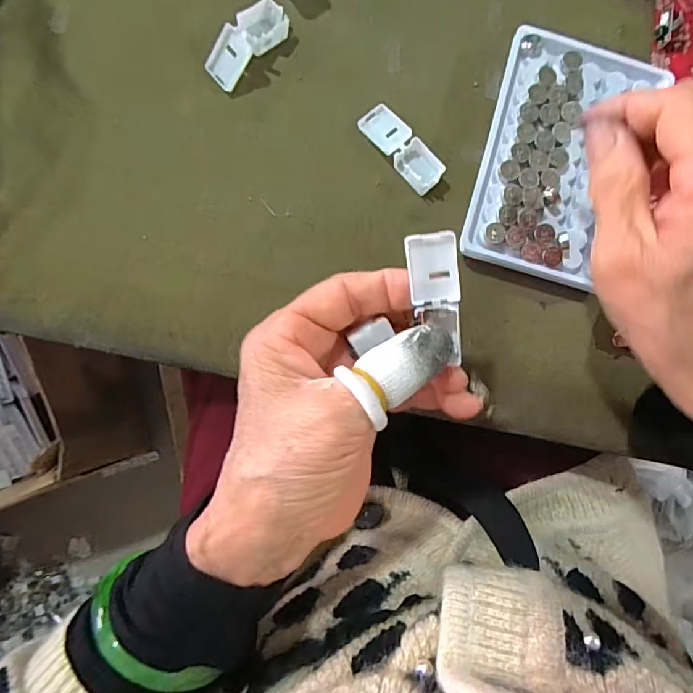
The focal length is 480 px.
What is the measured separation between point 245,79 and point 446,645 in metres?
0.30

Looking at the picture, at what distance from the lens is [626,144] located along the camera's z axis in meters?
0.19

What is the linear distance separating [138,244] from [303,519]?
0.18 metres

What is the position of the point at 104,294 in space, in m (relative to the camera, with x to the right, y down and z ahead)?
(-0.132, -0.028, 0.277)

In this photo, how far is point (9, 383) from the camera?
70.9 cm

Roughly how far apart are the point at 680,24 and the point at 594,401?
22.8cm

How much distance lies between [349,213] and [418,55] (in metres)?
0.10

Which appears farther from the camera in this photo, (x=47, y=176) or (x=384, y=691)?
(x=47, y=176)

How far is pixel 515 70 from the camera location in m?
0.27

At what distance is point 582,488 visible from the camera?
1.085 ft

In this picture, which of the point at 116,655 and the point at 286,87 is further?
the point at 286,87

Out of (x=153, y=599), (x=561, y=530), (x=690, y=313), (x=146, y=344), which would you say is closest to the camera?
(x=690, y=313)

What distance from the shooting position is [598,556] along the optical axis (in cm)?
32.5

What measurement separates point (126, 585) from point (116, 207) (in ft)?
0.64

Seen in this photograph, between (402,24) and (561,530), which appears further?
(561,530)

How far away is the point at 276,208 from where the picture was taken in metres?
0.28

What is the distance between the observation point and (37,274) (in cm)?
27.7

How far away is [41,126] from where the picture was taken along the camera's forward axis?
28.2 cm

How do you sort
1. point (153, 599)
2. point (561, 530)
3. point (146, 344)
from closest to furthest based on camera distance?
point (153, 599) < point (146, 344) < point (561, 530)

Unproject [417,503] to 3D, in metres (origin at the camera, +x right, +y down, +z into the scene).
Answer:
(0.048, 0.105, 0.315)

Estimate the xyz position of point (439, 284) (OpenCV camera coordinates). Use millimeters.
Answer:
(37, -25, 190)

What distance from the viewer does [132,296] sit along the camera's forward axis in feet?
0.91

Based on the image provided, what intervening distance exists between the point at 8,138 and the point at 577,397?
352 millimetres
